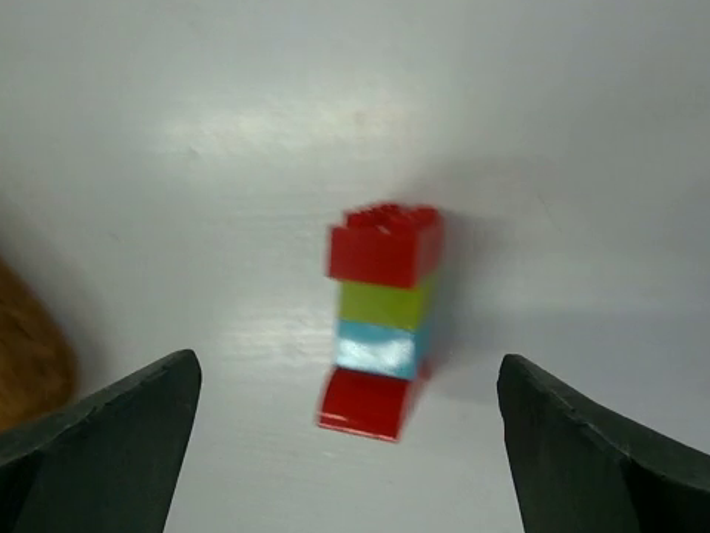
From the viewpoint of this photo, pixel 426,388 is 26.7 cm away.
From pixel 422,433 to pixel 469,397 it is 3.0 cm.
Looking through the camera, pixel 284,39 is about 26.1 cm away.
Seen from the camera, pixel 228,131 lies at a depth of 27.5 cm.
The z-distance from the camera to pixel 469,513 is 27.1 cm.
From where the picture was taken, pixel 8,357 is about 28.2 cm away.
